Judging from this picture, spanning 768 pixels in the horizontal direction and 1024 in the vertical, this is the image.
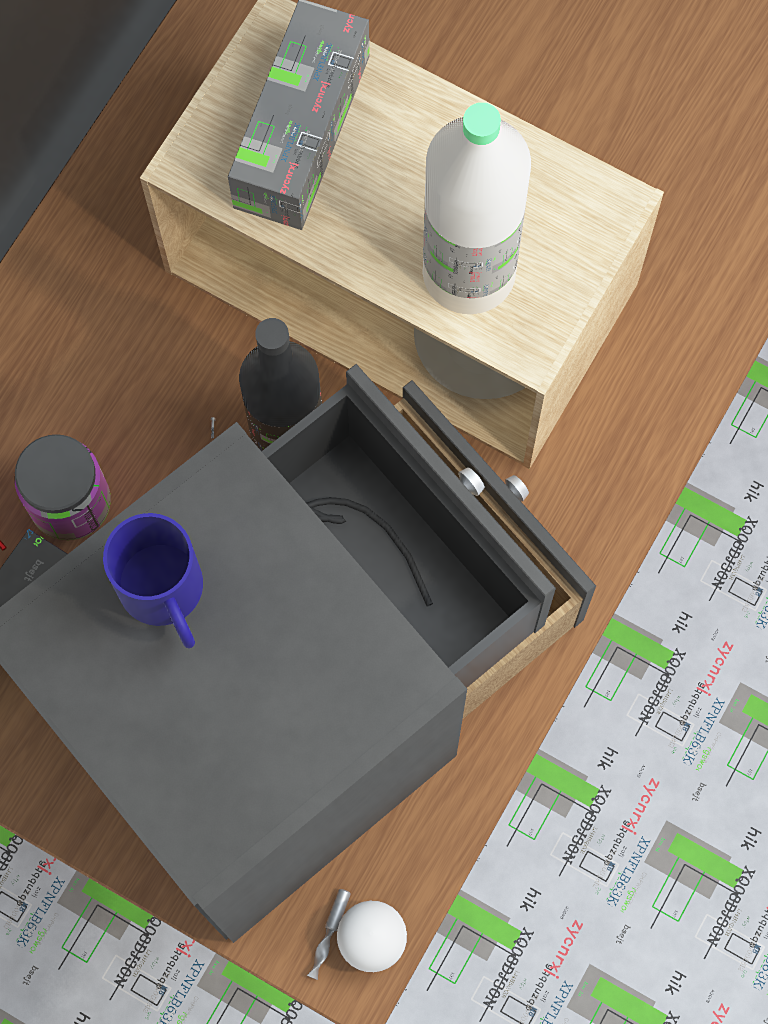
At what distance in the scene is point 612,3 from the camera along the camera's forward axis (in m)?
2.310

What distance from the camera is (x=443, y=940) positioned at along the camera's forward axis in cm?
279.1

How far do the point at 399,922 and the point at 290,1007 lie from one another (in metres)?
0.840

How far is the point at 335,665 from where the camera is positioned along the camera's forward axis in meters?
1.763

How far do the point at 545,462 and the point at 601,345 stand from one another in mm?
142

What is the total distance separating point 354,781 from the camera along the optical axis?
173.5cm

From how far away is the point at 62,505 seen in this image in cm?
204.2

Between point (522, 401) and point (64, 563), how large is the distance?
0.588m

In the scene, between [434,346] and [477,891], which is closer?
[434,346]

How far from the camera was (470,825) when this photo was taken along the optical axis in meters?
2.059

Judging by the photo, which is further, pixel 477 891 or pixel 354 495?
pixel 477 891

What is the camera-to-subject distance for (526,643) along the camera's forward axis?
6.480ft

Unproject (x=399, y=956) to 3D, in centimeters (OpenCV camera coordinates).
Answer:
(1.5, 42.1, 198.4)

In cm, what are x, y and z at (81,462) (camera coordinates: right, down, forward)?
(-29.6, -4.9, 205.5)

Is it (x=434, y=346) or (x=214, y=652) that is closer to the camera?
(x=214, y=652)

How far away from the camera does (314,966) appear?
2.011 metres

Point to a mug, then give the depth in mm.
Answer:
(153,570), 1783 mm

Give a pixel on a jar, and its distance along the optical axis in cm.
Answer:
(62, 487), 204.8 cm

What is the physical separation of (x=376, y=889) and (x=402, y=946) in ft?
0.256
